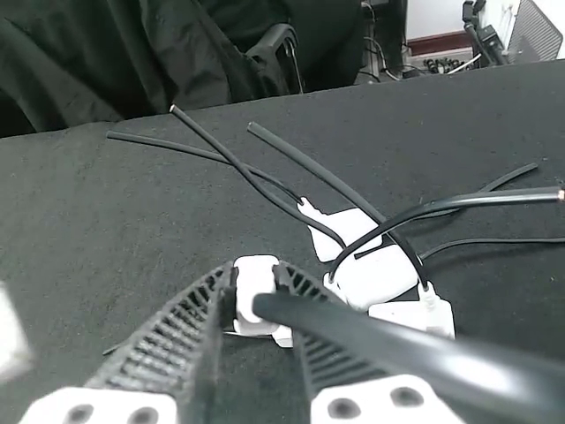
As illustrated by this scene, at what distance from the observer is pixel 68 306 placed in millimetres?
323

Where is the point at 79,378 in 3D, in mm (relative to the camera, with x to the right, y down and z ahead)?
(-139, 121, 283)

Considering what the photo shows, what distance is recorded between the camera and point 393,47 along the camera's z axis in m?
1.473

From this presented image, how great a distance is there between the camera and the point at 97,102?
51.5cm

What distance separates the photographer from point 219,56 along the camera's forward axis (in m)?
0.536

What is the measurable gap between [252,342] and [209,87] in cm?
36.3

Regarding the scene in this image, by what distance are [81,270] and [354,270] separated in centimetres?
23.2

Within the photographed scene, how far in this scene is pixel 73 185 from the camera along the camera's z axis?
41.7cm

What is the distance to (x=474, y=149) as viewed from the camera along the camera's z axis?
1.060 feet

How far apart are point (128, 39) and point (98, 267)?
0.991ft

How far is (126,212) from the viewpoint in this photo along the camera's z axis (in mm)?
373

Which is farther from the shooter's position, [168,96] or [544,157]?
[168,96]

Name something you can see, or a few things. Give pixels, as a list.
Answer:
- small white plug (253, 280)

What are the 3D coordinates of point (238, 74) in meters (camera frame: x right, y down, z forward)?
(-0.056, -0.192, 0.586)

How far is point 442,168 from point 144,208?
0.262m

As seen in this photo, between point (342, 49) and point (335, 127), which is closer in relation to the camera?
point (335, 127)

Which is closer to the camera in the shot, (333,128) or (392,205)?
(392,205)

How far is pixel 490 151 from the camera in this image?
31.9cm
